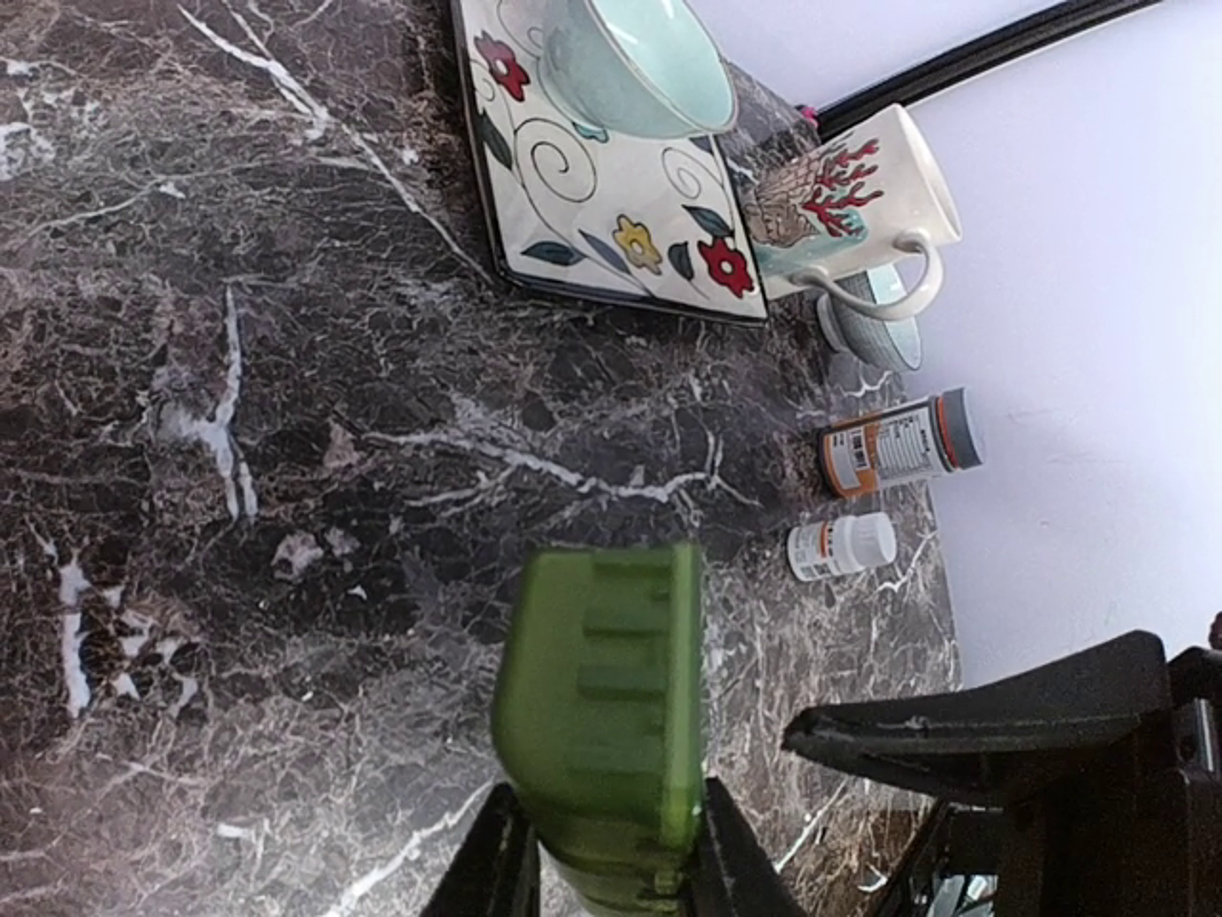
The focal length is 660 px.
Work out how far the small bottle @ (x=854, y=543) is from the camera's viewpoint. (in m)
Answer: 0.341 meters
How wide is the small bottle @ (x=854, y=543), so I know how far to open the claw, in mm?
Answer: 30 millimeters
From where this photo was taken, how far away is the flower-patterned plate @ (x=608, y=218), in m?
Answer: 0.304 meters
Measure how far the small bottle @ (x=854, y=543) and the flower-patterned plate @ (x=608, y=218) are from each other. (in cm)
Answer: 21.6 centimeters
